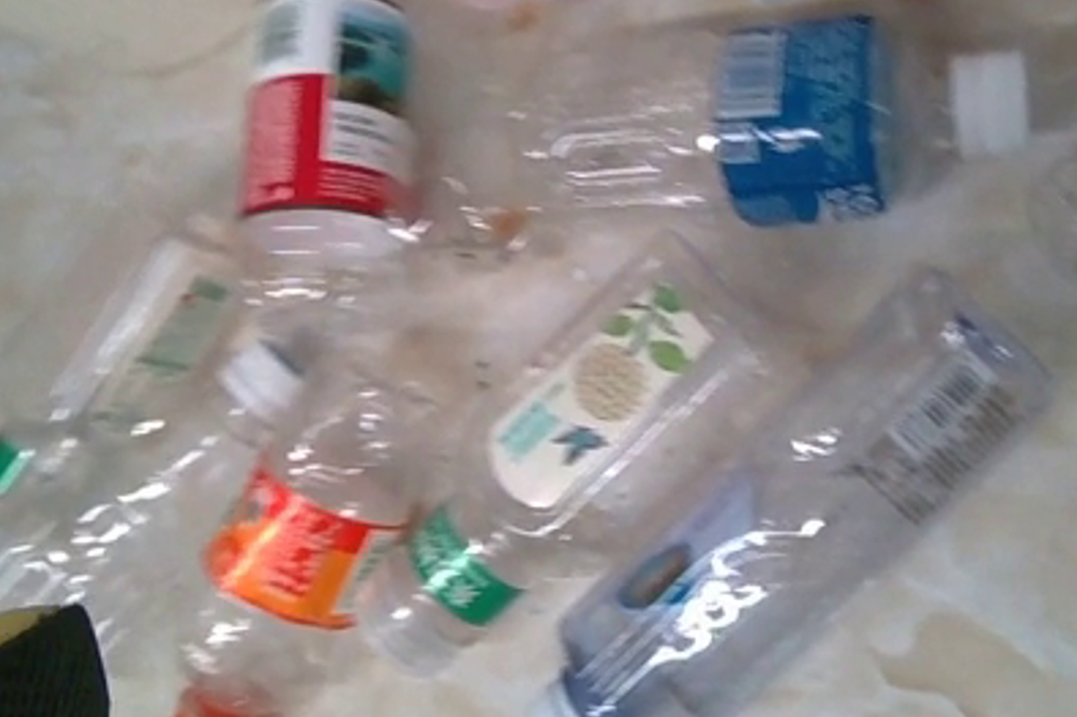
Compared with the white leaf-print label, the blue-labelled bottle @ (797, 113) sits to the right in the photo.
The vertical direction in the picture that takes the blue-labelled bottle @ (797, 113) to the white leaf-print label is down.
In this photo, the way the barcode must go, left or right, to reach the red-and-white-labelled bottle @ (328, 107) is left.
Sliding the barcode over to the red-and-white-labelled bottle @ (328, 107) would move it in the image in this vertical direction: up.
